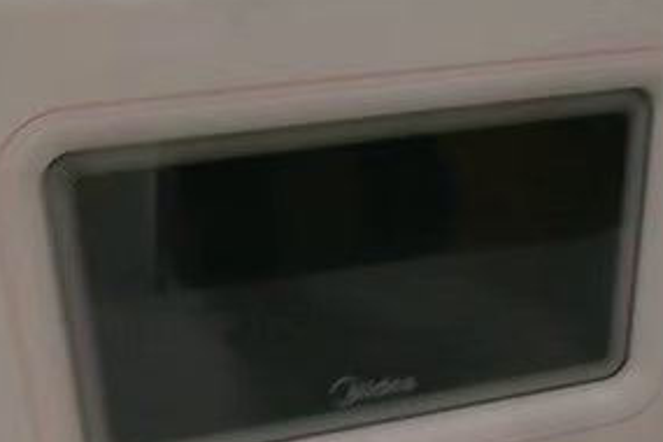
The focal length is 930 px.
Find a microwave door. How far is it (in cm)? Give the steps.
Position in the image: (336, 287)
Edges: (65, 315), (634, 247)
Apparent size = sqrt((634 - 65)^2 + (315 - 247)^2) = 573 px
True size ≈ 22.5 cm
Depth = focal length * true size / apparent size = 930 * 22.5 / 573 = 36.5 cm
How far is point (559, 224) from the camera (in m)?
0.36
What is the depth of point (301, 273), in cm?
34.1
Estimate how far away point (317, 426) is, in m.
0.37
